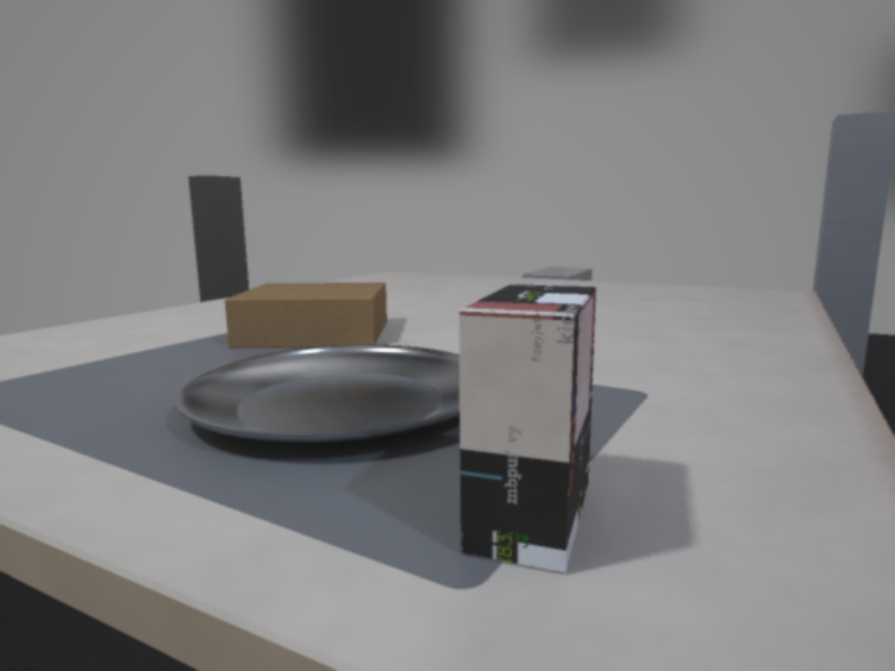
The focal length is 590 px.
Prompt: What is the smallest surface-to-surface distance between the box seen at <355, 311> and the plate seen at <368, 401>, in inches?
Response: 2.8

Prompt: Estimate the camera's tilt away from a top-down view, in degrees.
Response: 78

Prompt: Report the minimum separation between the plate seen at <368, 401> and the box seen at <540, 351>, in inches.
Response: 2.0

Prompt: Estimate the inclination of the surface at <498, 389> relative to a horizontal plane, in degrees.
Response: 90

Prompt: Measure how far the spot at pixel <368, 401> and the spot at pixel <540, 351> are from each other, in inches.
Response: 9.0

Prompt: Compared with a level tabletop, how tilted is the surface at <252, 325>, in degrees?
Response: 90

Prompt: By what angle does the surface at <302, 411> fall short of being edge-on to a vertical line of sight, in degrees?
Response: 90

